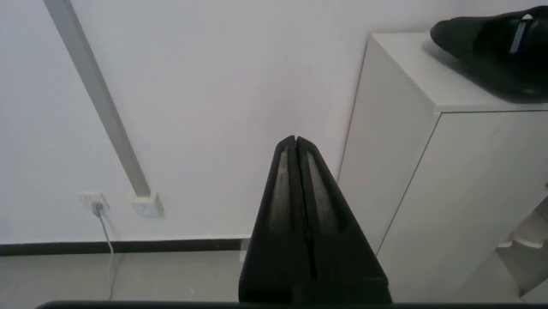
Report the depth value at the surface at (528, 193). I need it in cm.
45.7
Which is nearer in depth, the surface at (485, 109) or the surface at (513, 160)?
surface at (485, 109)
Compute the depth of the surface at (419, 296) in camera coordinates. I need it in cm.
72.4
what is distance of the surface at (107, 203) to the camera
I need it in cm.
86.7
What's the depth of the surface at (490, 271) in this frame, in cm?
84.6
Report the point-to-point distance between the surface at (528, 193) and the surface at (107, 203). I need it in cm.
102.9
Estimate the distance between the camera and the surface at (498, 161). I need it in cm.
40.1
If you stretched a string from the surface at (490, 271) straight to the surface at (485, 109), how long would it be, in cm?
76.7
